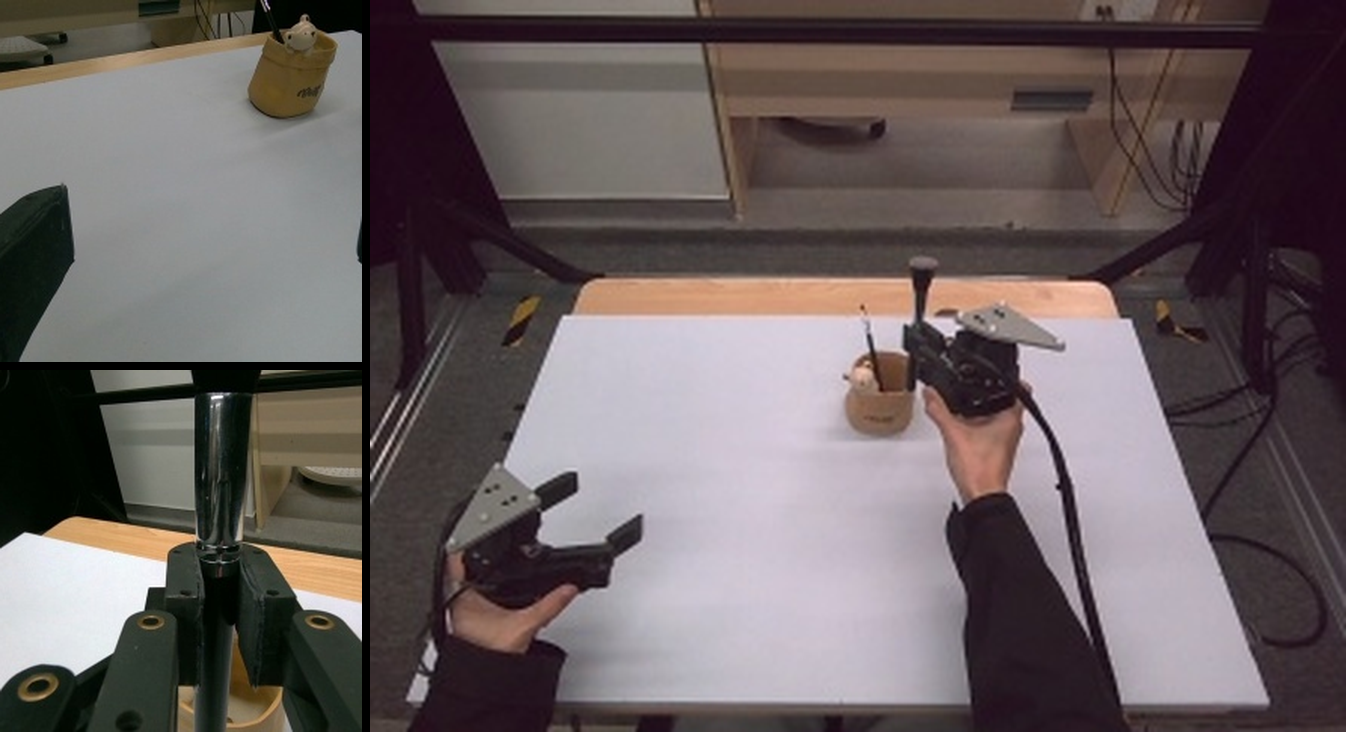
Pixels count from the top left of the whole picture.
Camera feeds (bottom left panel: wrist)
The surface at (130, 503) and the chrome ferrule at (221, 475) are 1.73 meters apart.
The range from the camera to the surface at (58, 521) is 1.42 meters.
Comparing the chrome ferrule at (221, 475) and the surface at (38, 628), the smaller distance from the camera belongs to the chrome ferrule at (221, 475).
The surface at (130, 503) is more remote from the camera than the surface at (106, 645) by 1.45 meters.
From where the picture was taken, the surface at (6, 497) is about 1.19 meters away.
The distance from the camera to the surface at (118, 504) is 1.59 meters.
